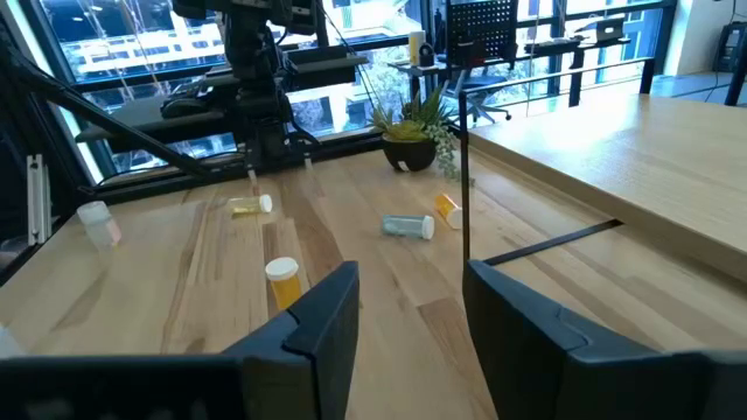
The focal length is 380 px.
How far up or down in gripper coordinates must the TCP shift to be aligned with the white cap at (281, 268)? Shift 10.3 cm down.
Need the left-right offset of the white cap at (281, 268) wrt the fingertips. 9.5 cm left.
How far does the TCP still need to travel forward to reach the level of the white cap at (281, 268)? It's 18.7 cm.
